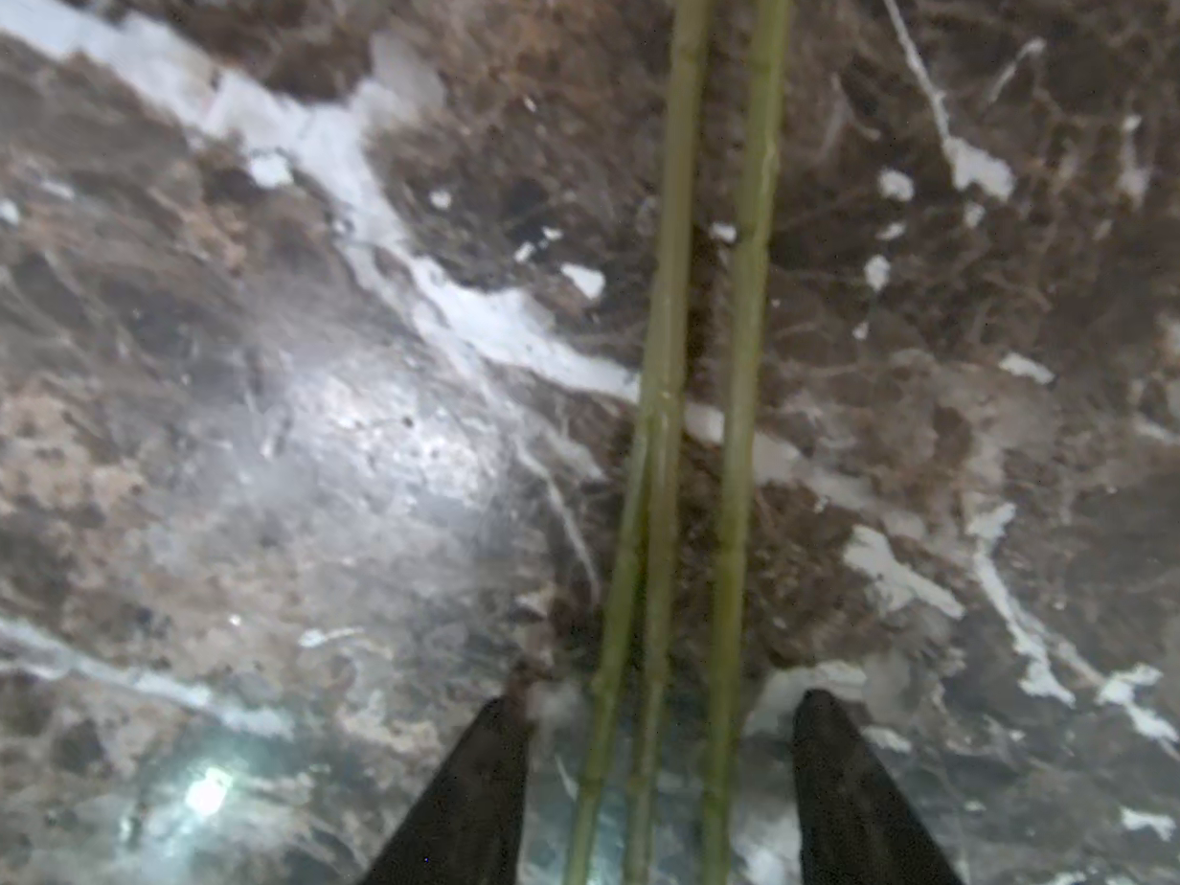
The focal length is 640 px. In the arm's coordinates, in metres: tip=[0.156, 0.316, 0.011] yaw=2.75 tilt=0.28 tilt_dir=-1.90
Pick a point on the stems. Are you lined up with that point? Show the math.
Stems: pixel (748, 288)
Spot straight below the gripper: (662, 715)
Gap right in the image ≈ 0.011 m
Gap up in the image ≈ 0.061 m
Image right, in the arm's axes = (cos(yaw), sin(yaw)) = (cos(2.75), sin(2.75)) = (-0.924, 0.382)
Image up, in the arm's axes = (-sin(yaw), cos(yaw)) = (-0.382, -0.924)
Move = gap right · image right + gap up · image up = 0.011 · (-0.924, 0.382) + 0.061 · (-0.382, -0.924) = (-0.033, -0.052) m
Goal = tip + move = (0.156, 0.316) + (-0.033, -0.052) = (0.123, 0.264) m
Length of the move = √((-0.033)² + (-0.052)²) = 0.062 m
Lined up (within 0.02 m)? 0.062 ≥ 0.02, so no
